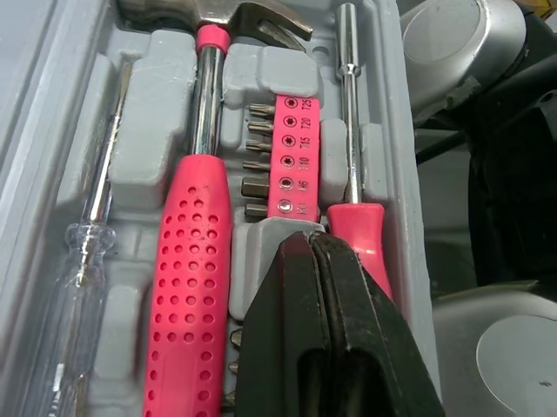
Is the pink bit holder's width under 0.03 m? Yes
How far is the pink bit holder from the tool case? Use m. 0.049
